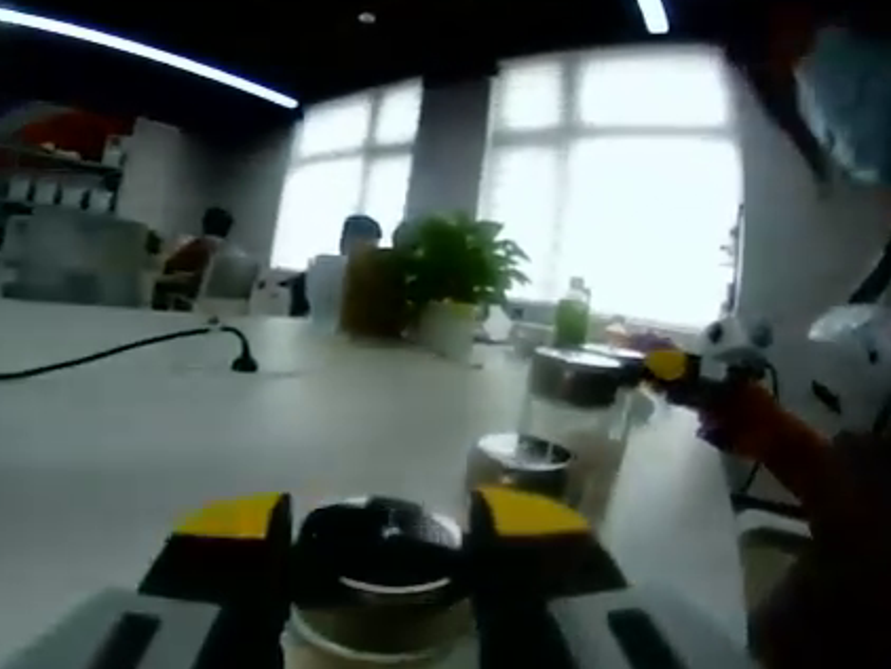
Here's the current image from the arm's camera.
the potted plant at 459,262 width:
314 mm.
